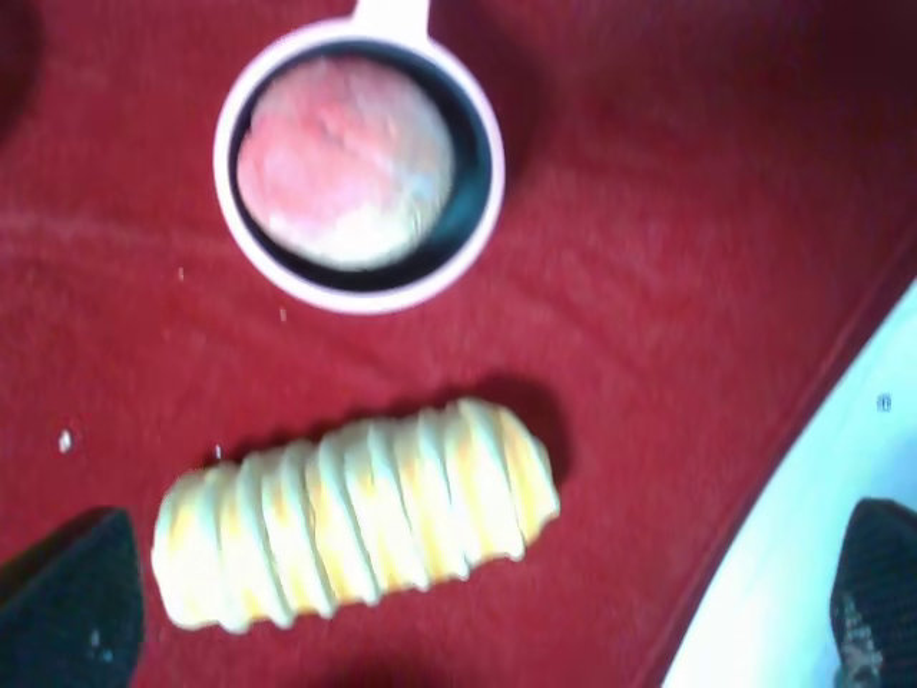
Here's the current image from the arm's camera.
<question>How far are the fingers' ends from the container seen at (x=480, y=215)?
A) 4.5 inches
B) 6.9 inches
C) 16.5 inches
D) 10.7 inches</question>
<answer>B</answer>
